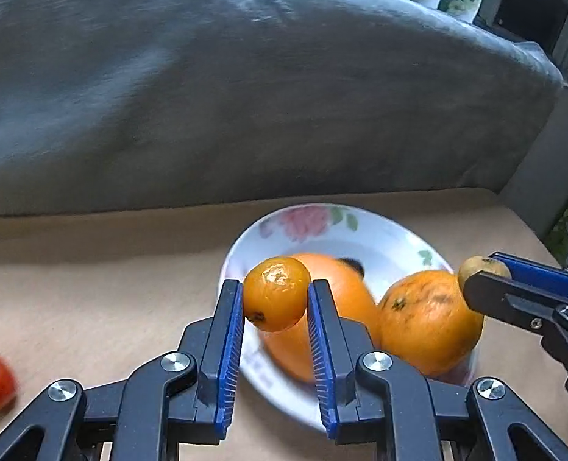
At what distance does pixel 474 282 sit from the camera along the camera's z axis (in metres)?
0.151

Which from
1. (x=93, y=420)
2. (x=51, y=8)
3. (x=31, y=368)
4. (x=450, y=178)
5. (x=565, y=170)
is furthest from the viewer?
(x=565, y=170)

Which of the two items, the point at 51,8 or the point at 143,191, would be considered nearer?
the point at 51,8

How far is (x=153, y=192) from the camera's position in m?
0.237

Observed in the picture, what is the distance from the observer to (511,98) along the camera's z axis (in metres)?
0.323

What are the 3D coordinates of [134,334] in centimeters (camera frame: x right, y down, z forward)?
(-8.8, 6.3, 20.5)

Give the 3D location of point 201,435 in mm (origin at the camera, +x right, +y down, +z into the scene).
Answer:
(-17, 45, 71)

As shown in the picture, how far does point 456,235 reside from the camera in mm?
349

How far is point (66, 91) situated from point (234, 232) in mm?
154

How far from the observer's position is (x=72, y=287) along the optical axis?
0.211 meters

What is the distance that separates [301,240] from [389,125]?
0.393ft

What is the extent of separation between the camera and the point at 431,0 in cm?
40.2

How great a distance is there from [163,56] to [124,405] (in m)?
0.176

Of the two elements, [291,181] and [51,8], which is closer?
[51,8]

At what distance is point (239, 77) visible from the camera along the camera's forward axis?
206 mm

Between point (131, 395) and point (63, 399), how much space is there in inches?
0.62

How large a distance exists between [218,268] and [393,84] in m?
0.188

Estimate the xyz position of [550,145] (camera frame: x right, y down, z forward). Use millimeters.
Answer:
(379, -111, 424)

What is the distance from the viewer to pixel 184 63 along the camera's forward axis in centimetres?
18.7

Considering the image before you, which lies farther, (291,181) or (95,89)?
(291,181)

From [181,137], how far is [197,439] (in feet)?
0.599

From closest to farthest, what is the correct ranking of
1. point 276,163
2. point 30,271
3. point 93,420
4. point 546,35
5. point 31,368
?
point 93,420, point 31,368, point 30,271, point 276,163, point 546,35

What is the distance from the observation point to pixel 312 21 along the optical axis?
20.3 cm
